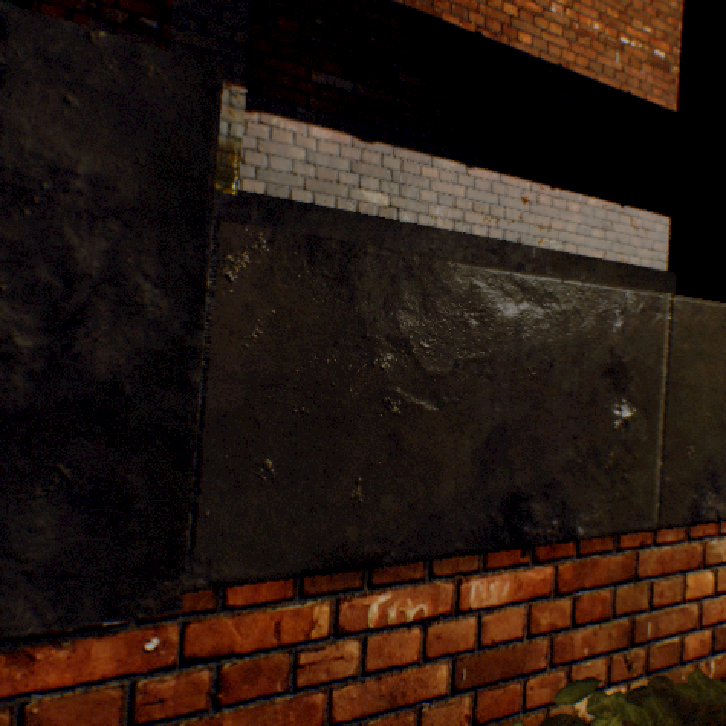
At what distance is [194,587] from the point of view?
963 mm

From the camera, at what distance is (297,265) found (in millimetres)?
989

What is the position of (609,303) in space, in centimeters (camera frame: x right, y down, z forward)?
(67, -16, 127)

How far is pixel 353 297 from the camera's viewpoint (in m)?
1.03

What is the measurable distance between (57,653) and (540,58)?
4689mm

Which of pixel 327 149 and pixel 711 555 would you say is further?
pixel 327 149

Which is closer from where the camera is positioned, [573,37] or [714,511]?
[714,511]

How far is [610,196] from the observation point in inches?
165

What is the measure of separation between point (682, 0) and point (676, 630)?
5696mm

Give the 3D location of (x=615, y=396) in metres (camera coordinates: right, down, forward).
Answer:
(0.70, 0.09, 1.29)

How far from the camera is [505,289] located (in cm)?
116

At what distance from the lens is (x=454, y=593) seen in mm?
1230

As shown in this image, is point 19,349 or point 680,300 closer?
point 19,349

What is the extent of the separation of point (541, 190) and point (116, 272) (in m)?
3.85

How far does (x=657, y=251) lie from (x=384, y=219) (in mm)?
2888

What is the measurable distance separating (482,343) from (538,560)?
638 mm

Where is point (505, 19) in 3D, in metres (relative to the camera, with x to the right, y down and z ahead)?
(1.15, -2.78, 3.73)

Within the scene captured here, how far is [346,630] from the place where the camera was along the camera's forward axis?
3.74ft

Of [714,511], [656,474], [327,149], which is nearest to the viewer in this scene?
[656,474]

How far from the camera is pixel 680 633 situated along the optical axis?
152cm

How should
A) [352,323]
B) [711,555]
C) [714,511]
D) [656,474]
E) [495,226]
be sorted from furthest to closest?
[495,226], [711,555], [714,511], [656,474], [352,323]

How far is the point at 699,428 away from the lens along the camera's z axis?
55.7 inches

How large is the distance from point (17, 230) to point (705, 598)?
6.84ft
